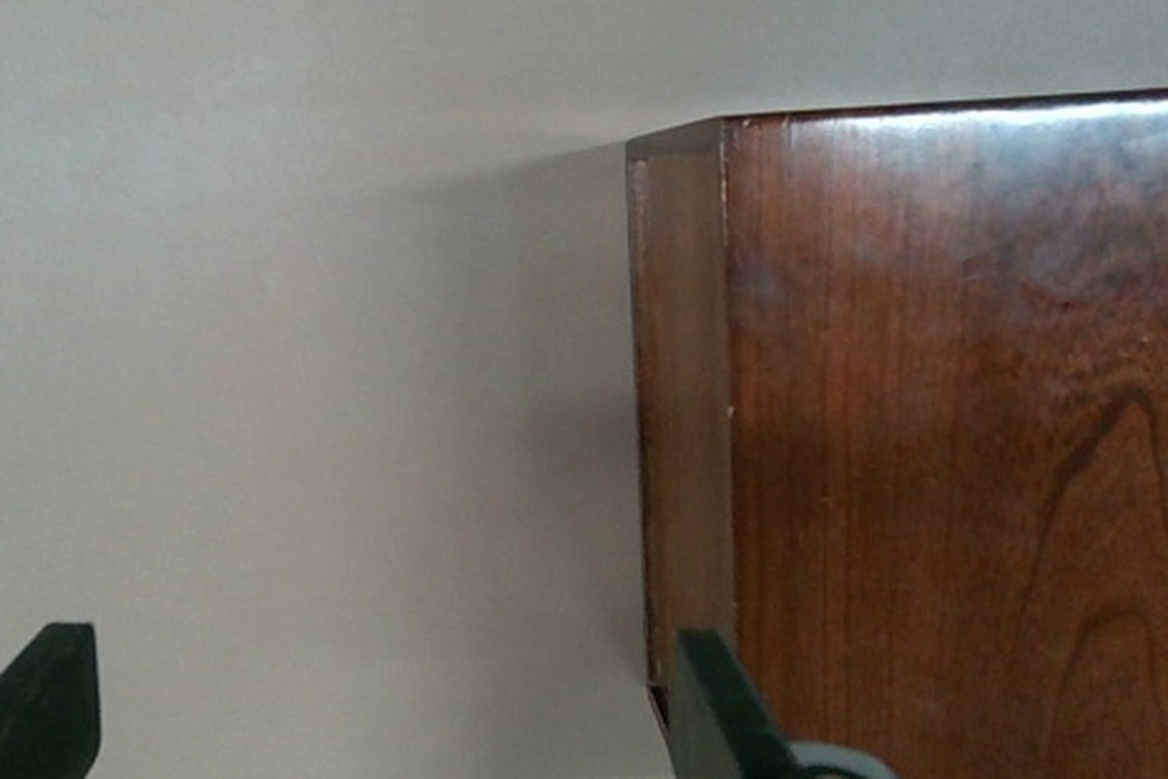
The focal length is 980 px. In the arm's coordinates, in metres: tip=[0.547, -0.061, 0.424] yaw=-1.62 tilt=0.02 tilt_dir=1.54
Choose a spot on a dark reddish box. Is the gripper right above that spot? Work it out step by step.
Dark reddish box: at (940, 456)
Where the gripper would land: (442, 352)
Gap right in the image: about 0.201 m
Gap up in the image: about -0.016 m
Image right, in the arm's axes = (cos(yaw), sin(yaw)) = (cos(-1.62), sin(-1.62)) = (-0.049, -0.999)
Image up, in the arm's axes = (-sin(yaw), cos(yaw)) = (0.999, -0.049)
Move = gap right * image right + gap up * image up = 0.201 * (-0.049, -0.999) + (-0.016) * (0.999, -0.049) = (-0.026, -0.200) m
New position = tip + move = (0.547, -0.061) + (-0.026, -0.200) = (0.521, -0.261) m
Distance to move = sqrt((-0.026)^2 + (-0.200)^2) = 0.202 m
Lined up (within 0.02 m)? 0.202 >= 0.02, so no
